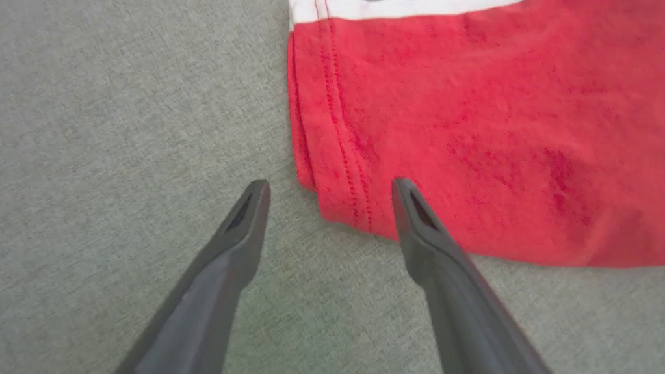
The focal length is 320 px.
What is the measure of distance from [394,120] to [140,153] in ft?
0.35

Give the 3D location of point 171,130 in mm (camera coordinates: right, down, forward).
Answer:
(-67, -24, 128)

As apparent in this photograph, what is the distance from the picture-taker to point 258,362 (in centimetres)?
12.2

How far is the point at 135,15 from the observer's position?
0.14 m

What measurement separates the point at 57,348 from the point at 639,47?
11.71 inches

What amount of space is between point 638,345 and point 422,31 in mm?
173

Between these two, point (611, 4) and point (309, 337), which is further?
point (611, 4)

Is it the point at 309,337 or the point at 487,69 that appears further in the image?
the point at 487,69

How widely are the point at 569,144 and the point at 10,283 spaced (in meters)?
0.24

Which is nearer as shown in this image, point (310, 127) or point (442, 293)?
point (442, 293)

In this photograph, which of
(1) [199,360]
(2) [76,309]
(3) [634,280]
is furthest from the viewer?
(3) [634,280]

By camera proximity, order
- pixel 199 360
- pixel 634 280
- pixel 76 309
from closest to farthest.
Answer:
1. pixel 199 360
2. pixel 76 309
3. pixel 634 280

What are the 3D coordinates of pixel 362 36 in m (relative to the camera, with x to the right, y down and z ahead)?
(0.013, -0.069, 0.140)

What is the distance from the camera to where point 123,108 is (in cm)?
12.7

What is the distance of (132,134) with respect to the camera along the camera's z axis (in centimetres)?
12.6

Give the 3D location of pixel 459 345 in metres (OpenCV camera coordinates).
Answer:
(0.025, 0.031, 0.066)

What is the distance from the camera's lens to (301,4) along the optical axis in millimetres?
140

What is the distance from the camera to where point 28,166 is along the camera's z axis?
0.393ft

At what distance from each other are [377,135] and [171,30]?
0.341 feet

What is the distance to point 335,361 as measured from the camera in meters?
0.12

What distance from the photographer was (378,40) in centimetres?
14.1

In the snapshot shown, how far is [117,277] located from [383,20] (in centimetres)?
15.5

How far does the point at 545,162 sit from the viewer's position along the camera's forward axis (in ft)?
0.47
